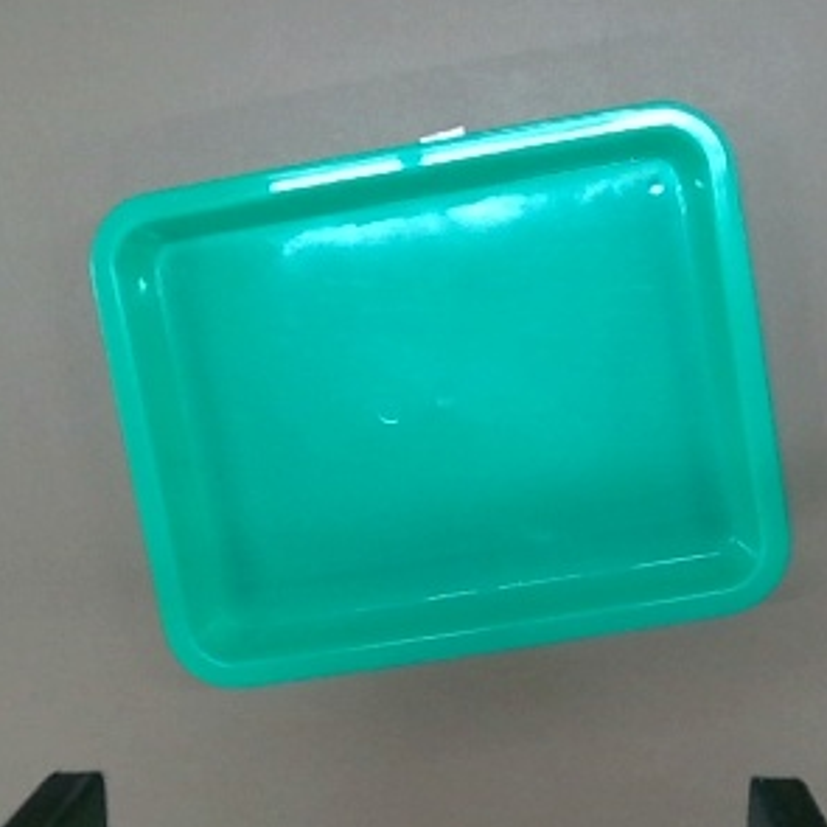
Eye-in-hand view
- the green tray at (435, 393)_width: 330mm
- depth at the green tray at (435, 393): 589mm
